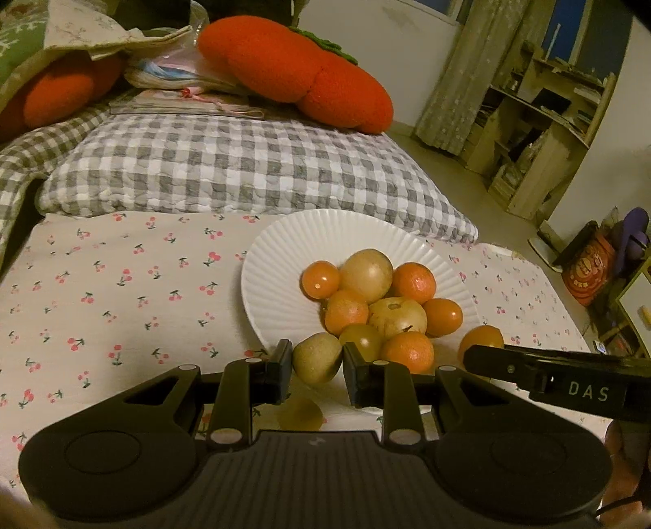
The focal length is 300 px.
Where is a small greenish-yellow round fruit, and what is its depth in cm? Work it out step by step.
Location: (317, 363)
Edge pixels: (313, 335), (323, 383)
Apparent size = √((323 - 313)² + (383 - 335)²) = 49 px
True size ≈ 2.4 cm
Distance = focal length · true size / apparent size = 300 · 2.4 / 49 = 14.7 cm
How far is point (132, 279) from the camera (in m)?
0.239
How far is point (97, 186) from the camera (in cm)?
26.1
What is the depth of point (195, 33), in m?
0.394
